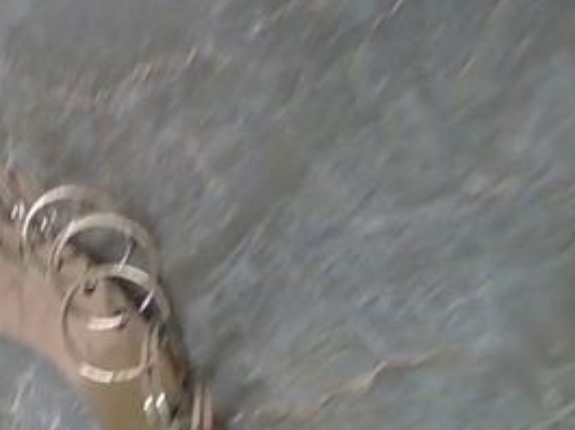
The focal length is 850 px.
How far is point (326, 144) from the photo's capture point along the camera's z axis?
147mm

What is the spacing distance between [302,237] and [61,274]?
65mm

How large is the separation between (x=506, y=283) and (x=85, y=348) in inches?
3.70

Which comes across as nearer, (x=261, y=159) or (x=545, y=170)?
(x=545, y=170)

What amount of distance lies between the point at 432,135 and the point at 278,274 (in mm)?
37

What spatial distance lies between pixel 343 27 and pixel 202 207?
0.140 feet

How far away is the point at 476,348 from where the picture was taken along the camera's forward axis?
0.135 meters

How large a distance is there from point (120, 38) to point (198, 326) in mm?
60

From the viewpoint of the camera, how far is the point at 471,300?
135mm

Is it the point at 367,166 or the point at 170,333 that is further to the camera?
the point at 170,333

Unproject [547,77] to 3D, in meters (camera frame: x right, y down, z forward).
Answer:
(0.035, -0.019, 0.126)

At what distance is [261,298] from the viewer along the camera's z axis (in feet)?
0.514

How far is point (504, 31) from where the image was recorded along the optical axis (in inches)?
5.09

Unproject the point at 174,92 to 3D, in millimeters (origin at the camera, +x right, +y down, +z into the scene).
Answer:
(-22, -24, 165)

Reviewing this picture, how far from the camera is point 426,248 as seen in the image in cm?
13.8

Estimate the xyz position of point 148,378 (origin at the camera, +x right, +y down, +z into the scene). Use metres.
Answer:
(-0.029, 0.034, 0.174)

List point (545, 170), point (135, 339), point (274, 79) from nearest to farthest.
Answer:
point (545, 170) → point (274, 79) → point (135, 339)

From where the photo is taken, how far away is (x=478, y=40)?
13.2 cm

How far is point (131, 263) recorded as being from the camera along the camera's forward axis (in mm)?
175

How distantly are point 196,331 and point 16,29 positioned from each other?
8.3 cm

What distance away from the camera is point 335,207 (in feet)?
0.481

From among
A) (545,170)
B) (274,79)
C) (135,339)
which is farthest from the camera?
(135,339)

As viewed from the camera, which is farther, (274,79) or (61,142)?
(61,142)
